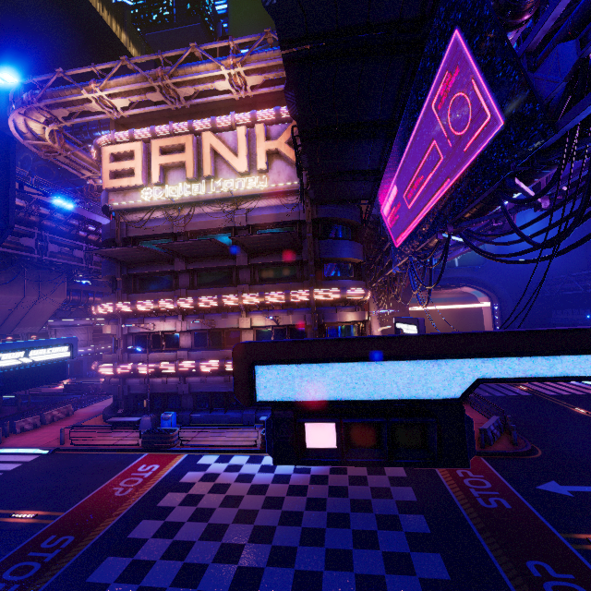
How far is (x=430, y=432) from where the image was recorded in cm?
378

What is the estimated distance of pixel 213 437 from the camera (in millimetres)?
19375

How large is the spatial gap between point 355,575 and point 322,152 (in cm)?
1661

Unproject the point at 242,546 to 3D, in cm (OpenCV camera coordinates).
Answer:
(-183, 864, 1019)

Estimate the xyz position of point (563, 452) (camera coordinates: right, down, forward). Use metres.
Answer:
(13.89, 8.15, 15.30)

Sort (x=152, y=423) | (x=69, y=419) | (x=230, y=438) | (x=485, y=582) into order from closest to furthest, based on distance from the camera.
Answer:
(x=485, y=582), (x=230, y=438), (x=152, y=423), (x=69, y=419)

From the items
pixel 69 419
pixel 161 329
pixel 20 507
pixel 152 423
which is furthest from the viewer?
pixel 69 419

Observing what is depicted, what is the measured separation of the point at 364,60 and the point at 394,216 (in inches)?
331

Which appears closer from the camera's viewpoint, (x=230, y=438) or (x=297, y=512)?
(x=297, y=512)

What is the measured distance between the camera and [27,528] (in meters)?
11.7

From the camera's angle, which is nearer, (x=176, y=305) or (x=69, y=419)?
(x=176, y=305)

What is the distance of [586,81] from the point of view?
5160mm

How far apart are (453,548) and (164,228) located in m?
24.8

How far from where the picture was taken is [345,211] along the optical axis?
73.3 feet

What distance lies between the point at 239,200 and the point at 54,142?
750 inches

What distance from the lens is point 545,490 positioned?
12297 mm

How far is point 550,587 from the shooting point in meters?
8.10

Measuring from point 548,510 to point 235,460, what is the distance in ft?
45.8

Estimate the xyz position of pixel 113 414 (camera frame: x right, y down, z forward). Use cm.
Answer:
(-1438, 936, 2330)

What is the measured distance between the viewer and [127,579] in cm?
910

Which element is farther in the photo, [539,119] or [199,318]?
[199,318]

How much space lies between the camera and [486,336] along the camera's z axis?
3734mm

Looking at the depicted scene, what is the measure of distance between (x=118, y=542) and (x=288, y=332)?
1415 centimetres
